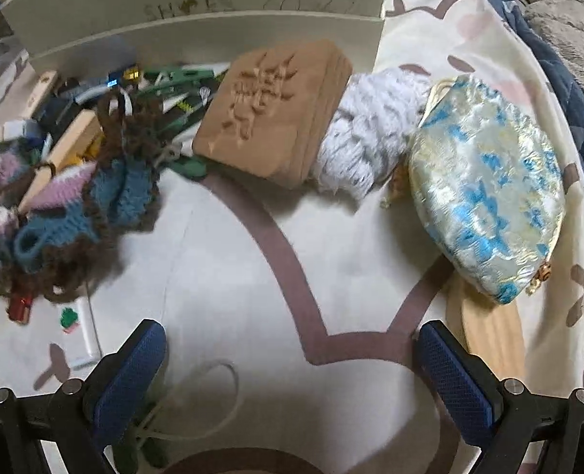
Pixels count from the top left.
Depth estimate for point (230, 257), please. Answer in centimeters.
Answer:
12.6 centimeters
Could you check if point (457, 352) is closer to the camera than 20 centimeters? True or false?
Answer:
True
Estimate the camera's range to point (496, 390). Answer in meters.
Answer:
0.060 meters
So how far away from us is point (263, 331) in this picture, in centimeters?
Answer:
11.7 centimeters
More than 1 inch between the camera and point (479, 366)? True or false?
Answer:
True
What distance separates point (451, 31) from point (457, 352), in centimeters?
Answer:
23.4 centimeters
